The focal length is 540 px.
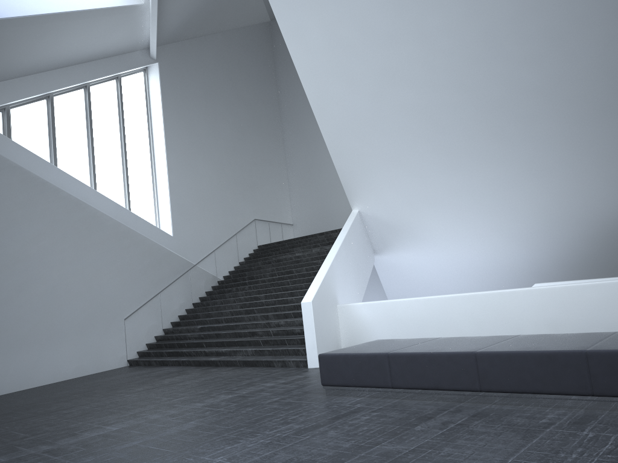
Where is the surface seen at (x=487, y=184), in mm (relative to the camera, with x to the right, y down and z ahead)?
(4108, -1091, 12327)

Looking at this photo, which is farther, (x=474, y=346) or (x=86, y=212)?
(x=86, y=212)

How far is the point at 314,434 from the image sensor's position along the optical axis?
17.7 feet

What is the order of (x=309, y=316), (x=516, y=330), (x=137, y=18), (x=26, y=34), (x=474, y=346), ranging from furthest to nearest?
(x=137, y=18)
(x=26, y=34)
(x=309, y=316)
(x=516, y=330)
(x=474, y=346)

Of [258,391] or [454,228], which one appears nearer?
[258,391]

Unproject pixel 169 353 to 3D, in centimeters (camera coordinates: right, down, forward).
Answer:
(-365, 320, 1399)

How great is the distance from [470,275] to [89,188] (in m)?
11.0

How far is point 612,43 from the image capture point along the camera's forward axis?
27.5 feet

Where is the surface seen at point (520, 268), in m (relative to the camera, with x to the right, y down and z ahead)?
(5.66, 0.99, 14.32)

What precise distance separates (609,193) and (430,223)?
15.7ft

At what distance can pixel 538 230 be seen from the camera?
41.8ft

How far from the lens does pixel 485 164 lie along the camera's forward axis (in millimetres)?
11862

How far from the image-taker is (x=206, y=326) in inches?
577

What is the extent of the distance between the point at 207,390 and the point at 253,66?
17911mm

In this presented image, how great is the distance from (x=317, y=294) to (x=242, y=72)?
14798 millimetres

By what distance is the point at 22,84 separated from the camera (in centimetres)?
1297

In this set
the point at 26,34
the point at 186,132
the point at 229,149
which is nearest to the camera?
the point at 26,34

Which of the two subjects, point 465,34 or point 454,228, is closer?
point 465,34

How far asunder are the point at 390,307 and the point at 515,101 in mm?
4724

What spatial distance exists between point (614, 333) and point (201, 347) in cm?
999

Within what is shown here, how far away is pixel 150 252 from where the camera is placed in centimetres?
1612

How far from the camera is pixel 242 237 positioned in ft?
68.6

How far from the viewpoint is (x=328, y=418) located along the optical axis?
604 centimetres
